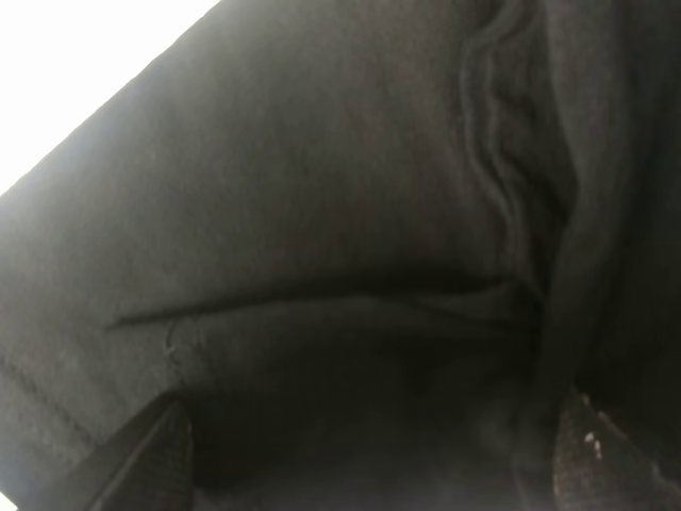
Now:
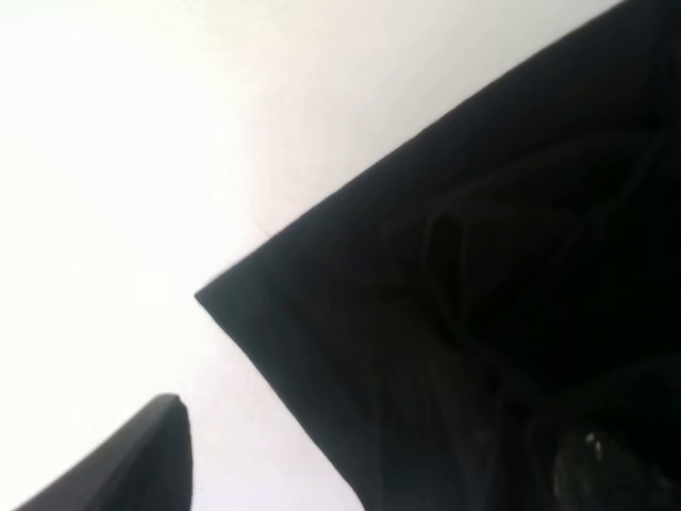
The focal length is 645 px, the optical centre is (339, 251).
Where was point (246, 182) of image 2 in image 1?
out of view
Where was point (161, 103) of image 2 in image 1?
out of view
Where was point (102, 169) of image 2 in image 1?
out of view
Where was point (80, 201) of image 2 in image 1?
out of view
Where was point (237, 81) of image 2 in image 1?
out of view
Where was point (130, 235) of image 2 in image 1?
out of view
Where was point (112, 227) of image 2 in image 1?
out of view
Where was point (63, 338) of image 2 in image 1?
out of view
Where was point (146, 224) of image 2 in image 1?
out of view
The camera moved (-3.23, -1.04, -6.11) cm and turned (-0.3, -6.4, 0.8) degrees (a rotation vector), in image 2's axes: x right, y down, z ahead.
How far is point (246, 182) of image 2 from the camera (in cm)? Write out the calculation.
Match in image 1: out of view, so can't triangulate
Depth ≈ 17.1 cm
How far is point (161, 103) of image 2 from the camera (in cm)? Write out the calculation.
Match in image 1: out of view, so can't triangulate
Depth ≈ 16.7 cm
